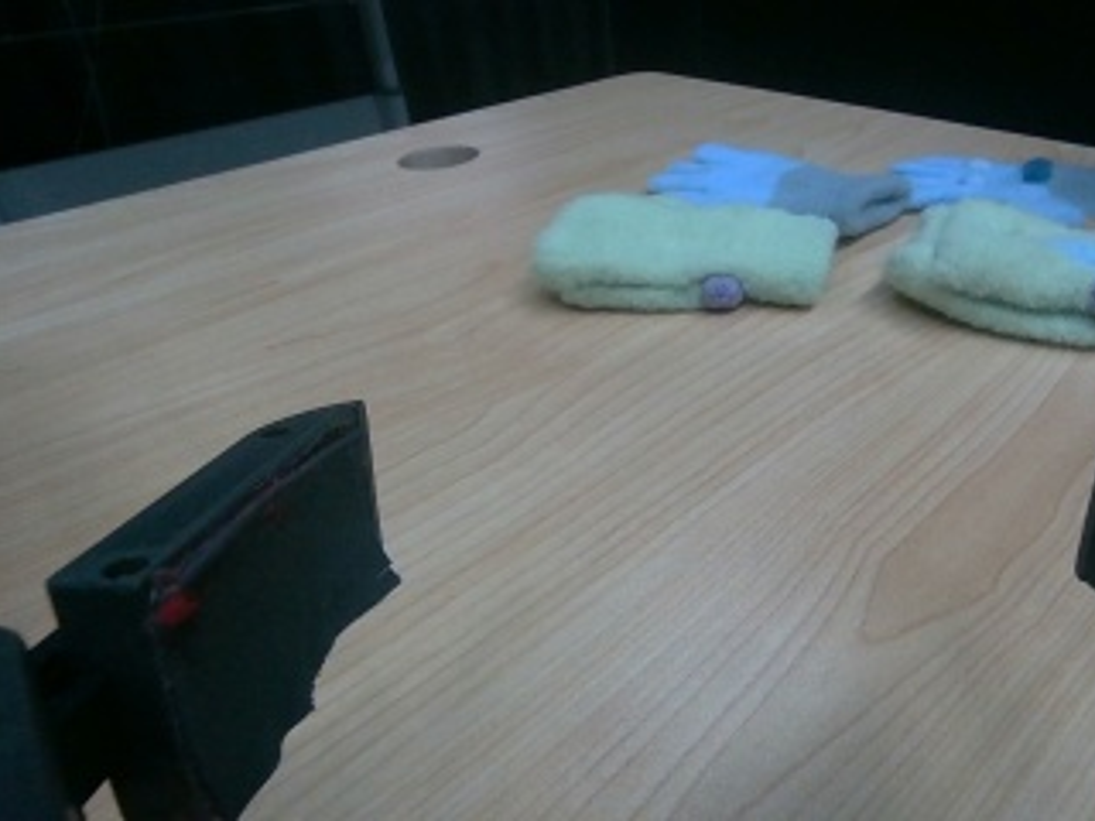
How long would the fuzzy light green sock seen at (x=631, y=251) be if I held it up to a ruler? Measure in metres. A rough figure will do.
0.11 metres.
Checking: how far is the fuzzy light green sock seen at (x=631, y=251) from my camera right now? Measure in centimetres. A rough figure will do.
28 centimetres.
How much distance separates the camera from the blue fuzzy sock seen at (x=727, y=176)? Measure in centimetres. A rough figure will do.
37 centimetres.
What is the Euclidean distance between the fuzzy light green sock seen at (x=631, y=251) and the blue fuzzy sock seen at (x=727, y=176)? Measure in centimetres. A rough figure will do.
12 centimetres.
